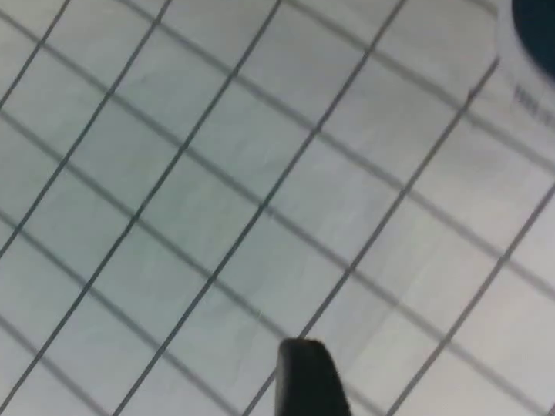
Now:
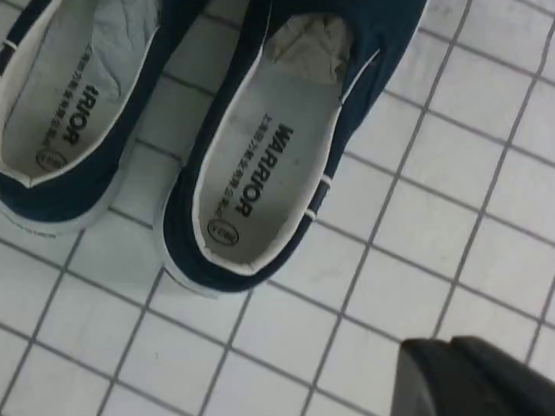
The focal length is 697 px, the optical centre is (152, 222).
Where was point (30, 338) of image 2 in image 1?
out of view
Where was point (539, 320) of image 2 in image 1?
out of view
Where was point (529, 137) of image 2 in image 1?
out of view
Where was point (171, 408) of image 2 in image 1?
out of view
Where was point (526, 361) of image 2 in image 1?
out of view
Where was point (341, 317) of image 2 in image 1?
out of view
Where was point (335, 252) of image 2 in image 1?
out of view
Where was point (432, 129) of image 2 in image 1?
out of view
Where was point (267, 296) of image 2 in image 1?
out of view
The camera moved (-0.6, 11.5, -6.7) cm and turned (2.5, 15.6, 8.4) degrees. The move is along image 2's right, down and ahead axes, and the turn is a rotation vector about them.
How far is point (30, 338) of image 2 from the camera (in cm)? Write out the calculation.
Match in image 1: out of view, so can't triangulate
Estimated depth ≈ 37.5 cm
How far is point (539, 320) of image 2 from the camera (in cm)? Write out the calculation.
Match in image 1: out of view, so can't triangulate
Estimated depth ≈ 36.7 cm
